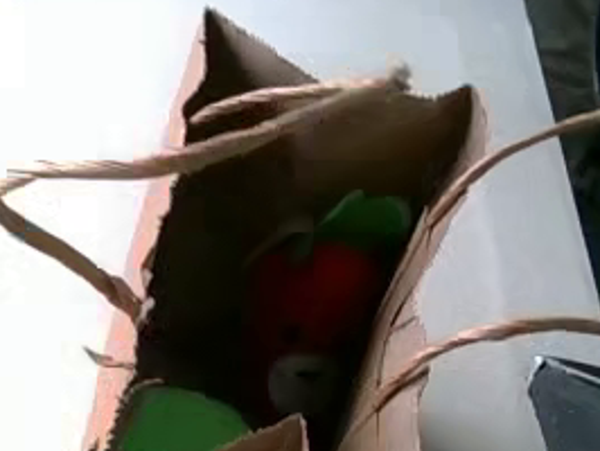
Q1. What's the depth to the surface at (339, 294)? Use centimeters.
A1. 25.7cm

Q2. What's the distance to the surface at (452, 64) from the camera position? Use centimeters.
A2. 65.3cm

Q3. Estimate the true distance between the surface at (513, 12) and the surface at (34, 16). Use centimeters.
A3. 37.4cm

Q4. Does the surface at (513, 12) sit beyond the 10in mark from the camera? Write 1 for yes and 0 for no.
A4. 1

